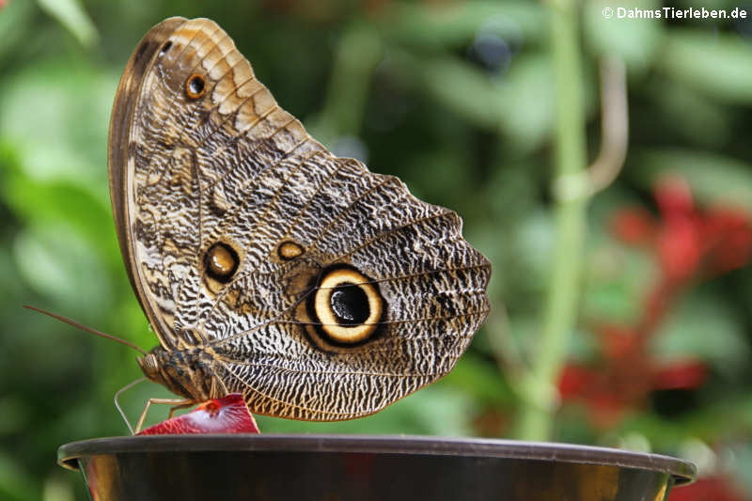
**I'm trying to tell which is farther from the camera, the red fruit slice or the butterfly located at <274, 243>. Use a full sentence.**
Of the two, the red fruit slice and the butterfly located at <274, 243>, the farther is the butterfly.

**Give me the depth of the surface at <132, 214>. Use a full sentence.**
The surface at <132, 214> is at a depth of 29.4 centimetres.

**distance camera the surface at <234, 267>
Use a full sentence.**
From the lens, the surface at <234, 267> is about 30.4 centimetres away.

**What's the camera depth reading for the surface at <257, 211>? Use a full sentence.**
The scene depth at the surface at <257, 211> is 30.3 centimetres.

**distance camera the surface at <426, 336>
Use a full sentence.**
The estimated depth of the surface at <426, 336> from the camera is 30.8 centimetres.

